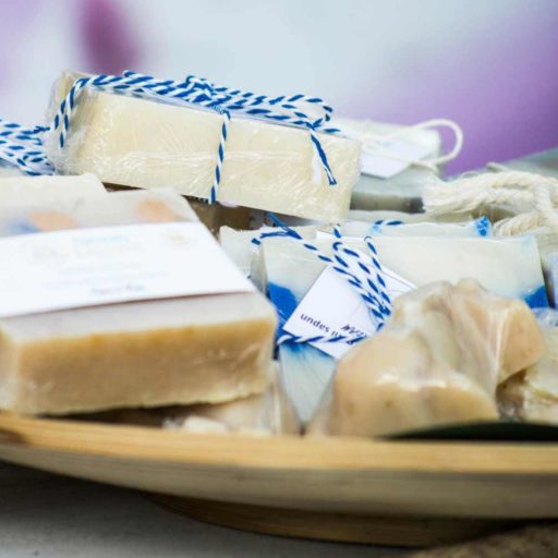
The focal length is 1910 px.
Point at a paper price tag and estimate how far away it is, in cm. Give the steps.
Location: (338, 311)
Opposite edges: (289, 332), (404, 279)
Size in pixels = √((404 - 289)² + (332 - 279)²) = 127 px
Actual size ≈ 3.4 cm
Depth = focal length · actual size / size in pixels = 1910 · 3.4 / 127 = 51.1 cm
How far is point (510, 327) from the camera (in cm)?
45.1
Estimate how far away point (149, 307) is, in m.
0.432
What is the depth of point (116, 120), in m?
0.531
